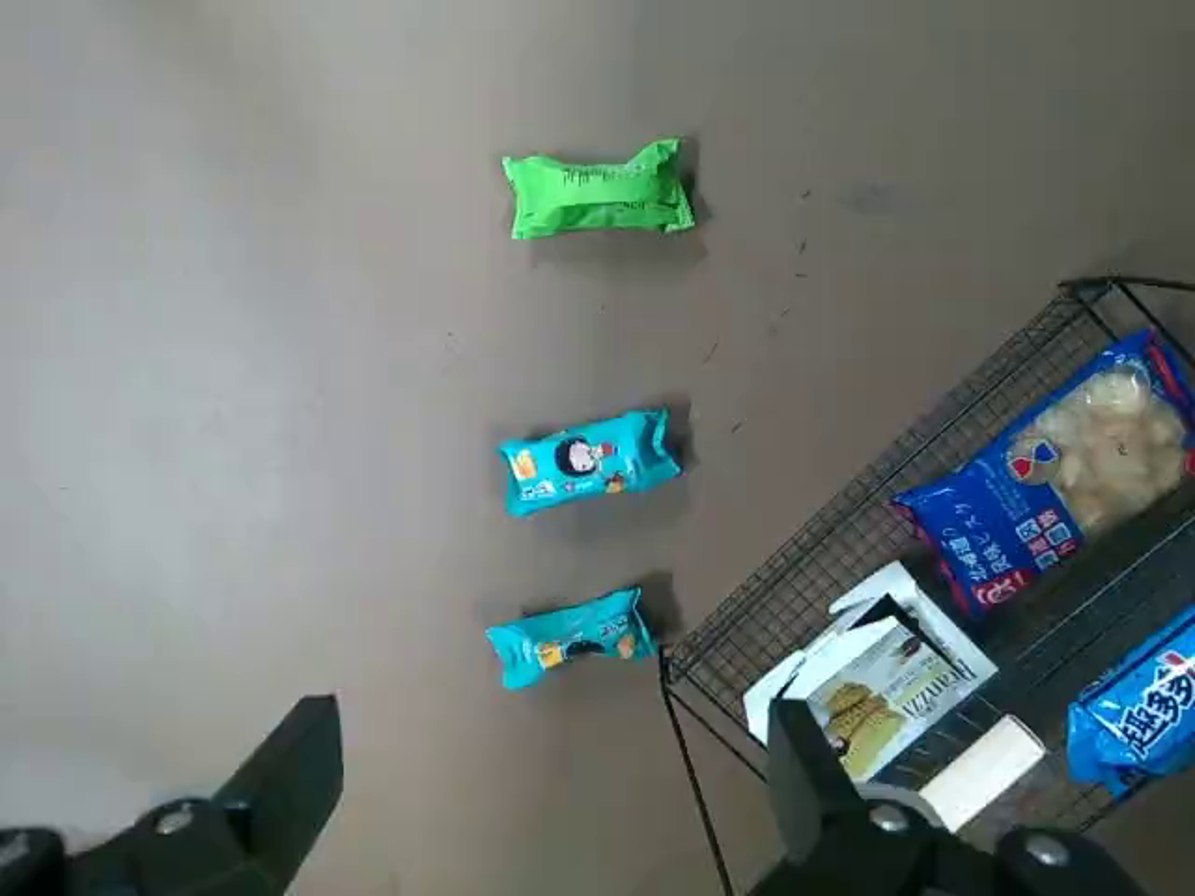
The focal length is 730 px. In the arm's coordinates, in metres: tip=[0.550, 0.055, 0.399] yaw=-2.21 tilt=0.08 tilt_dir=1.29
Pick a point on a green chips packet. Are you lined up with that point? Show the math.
Green chips packet: at (600, 191)
Where the gripper would land: (626, 457)
Error right in the image ≈ -0.017 m
Error up in the image ≈ 0.175 m
Image right, in the arm's axes = (cos(yaw), sin(yaw)) = (cos(-2.21), sin(-2.21)) = (-0.597, -0.803)
Image up, in the arm's axes = (-sin(yaw), cos(yaw)) = (0.803, -0.597)
Move = error right · image right + error up · image up = -0.017 · (-0.597, -0.803) + 0.175 · (0.803, -0.597) = (0.151, -0.091) m
New position = tip + move = (0.550, 0.055) + (0.151, -0.091) = (0.701, -0.036) m
Distance to move = √(0.151² + (-0.091)²) = 0.176 m
Lined up (within 0.02 m)? 0.176 ≥ 0.02, so no
